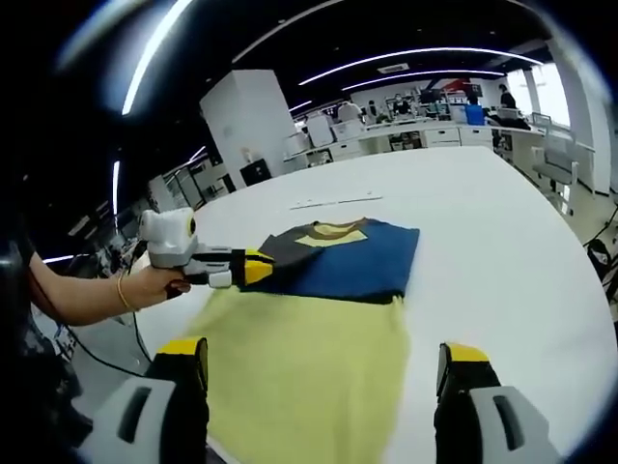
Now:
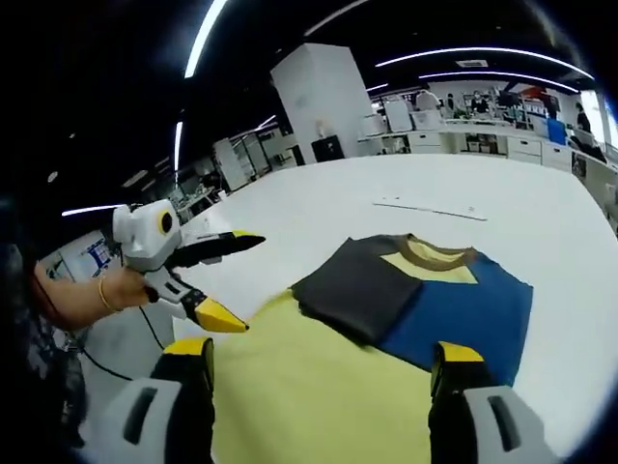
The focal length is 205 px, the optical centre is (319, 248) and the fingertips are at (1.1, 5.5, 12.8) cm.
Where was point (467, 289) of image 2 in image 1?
[359, 244]
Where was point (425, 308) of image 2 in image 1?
[327, 263]
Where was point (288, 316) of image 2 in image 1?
[230, 296]
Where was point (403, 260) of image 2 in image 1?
[310, 239]
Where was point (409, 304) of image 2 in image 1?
[315, 263]
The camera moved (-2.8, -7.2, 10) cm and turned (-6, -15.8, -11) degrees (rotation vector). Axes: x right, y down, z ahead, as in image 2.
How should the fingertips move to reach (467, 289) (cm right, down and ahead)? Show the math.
In image 1: (359, 244)
Lens distortion: too large to triangulate
Estimated depth ≈ 21.0 cm
Right of the camera ≈ 19.2 cm
Down from the camera ≈ 5.4 cm
From the fingertips = (right, down, depth) - fingertips = (19.2, 5.4, 21.0) - (1.1, 5.5, 12.8) = (18.1, -0.1, 8.2) cm
Between the fingers? no
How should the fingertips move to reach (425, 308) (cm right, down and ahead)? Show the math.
In image 1: (327, 263)
Lens distortion: too large to triangulate
Estimated depth ≈ 21.7 cm
Right of the camera ≈ 12.9 cm
Down from the camera ≈ 7.4 cm
From the fingertips = (right, down, depth) - fingertips = (12.9, 7.4, 21.7) - (1.1, 5.5, 12.8) = (11.8, 1.9, 8.9) cm
Between the fingers? no
